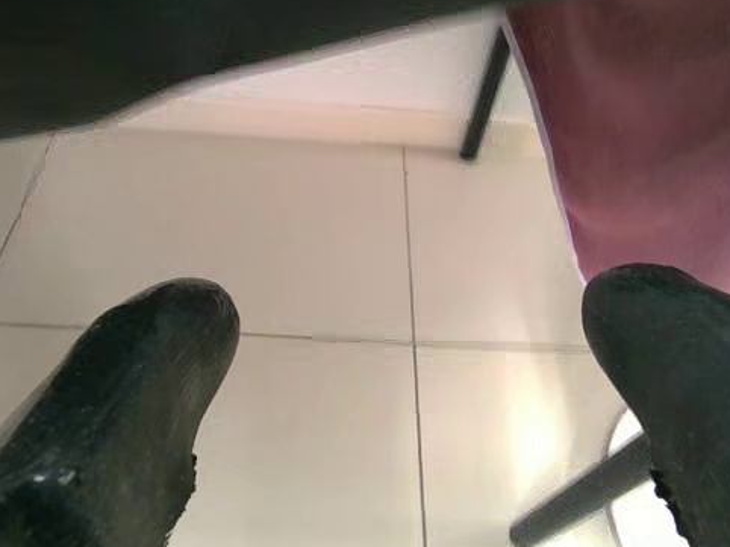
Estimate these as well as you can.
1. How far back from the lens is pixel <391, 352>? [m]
approx. 0.821 metres
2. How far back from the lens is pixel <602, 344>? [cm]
approx. 9.5 centimetres
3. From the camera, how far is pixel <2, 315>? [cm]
approx. 81.3 centimetres
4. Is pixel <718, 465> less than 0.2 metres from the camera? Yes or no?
yes
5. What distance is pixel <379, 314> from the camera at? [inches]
approx. 33.4 inches
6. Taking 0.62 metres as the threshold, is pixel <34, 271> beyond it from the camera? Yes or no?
yes
